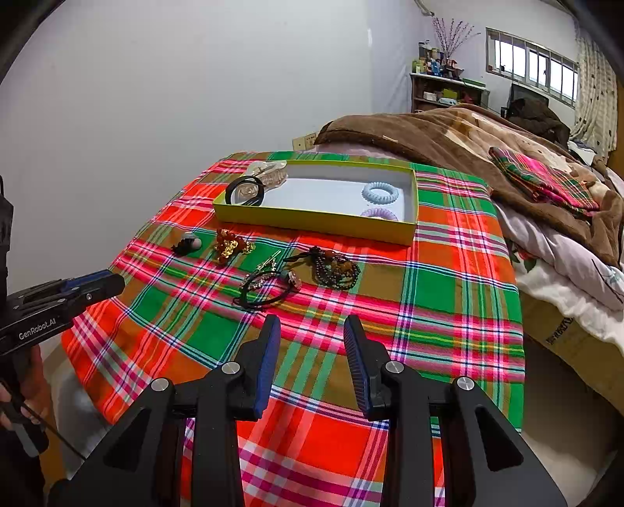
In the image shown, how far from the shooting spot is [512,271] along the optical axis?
21.4cm

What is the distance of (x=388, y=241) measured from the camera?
0.884ft

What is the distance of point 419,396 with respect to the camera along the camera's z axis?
0.060 metres

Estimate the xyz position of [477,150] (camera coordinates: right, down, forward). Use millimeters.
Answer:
(534, -355, 563)

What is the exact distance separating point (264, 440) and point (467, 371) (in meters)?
0.172

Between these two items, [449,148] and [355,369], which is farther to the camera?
[449,148]

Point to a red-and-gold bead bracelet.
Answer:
(232, 245)

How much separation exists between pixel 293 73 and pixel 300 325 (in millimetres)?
1292

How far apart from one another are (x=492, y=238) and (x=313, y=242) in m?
0.244

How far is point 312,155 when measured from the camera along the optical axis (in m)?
0.487

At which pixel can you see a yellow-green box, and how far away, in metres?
[312,218], 0.282 metres

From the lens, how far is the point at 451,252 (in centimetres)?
24.7

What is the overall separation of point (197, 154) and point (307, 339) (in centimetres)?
99.9

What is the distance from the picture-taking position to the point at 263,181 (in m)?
0.371

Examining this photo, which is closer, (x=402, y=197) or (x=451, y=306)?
(x=451, y=306)

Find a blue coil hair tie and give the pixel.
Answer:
[380, 192]

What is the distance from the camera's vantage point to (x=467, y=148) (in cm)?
54.8

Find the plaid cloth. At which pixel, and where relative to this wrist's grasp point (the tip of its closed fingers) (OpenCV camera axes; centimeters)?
(449, 312), offset (13.2, 1.1, 6.9)

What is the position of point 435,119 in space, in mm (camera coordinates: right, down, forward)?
(431, -490, 632)

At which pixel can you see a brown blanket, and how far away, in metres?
(449, 133), 0.575 metres

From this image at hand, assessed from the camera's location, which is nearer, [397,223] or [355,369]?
[355,369]

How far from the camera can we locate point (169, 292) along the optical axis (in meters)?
0.256

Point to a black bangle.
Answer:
[246,191]
